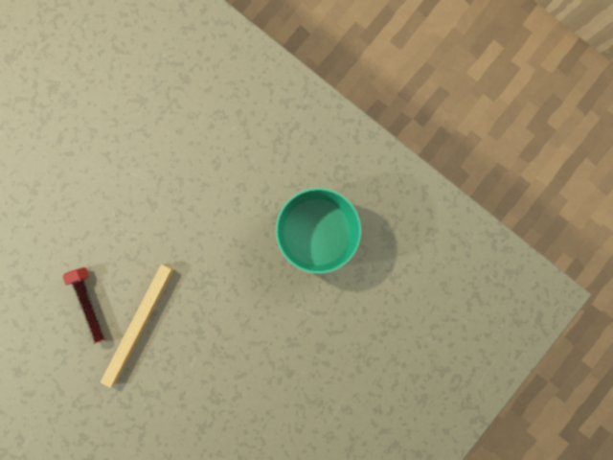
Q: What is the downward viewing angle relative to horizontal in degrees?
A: 88 degrees
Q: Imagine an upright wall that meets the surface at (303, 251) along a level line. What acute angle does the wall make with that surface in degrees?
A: 90 degrees
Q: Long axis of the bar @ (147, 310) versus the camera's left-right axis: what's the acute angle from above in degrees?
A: 63 degrees
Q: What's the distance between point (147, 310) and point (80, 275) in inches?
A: 4.1 inches
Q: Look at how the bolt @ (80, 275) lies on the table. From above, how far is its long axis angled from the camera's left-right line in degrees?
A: 69 degrees
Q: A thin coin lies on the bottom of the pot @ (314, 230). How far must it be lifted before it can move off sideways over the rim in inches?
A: 2.5 inches
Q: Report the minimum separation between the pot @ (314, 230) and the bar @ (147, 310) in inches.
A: 6.2 inches
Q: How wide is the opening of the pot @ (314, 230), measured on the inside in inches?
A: 4.3 inches
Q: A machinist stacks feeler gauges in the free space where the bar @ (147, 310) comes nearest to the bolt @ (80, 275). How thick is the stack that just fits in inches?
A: 0.9 inches
